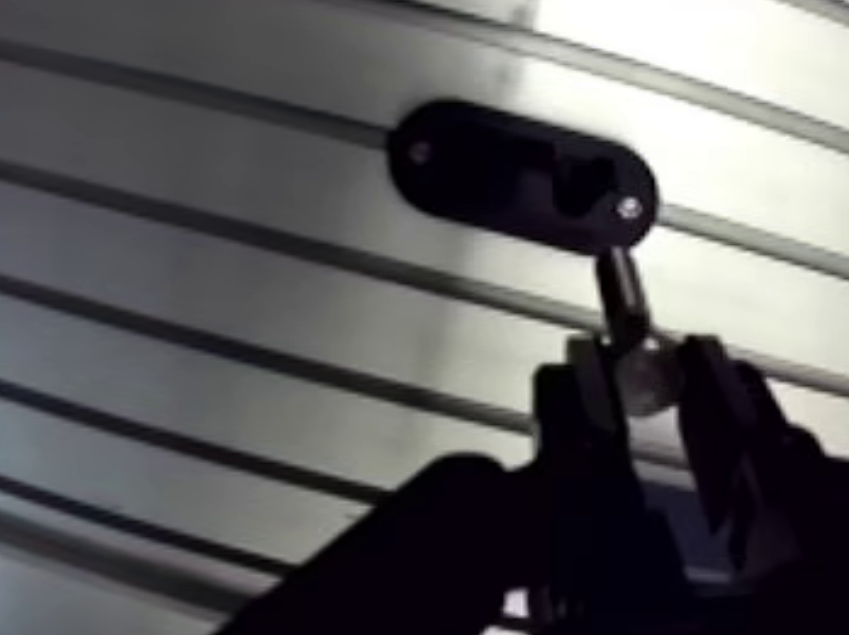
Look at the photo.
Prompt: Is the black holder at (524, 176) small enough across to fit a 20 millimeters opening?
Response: No.

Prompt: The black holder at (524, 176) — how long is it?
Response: 106 millimeters.

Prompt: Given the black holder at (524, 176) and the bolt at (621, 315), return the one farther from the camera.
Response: The black holder.

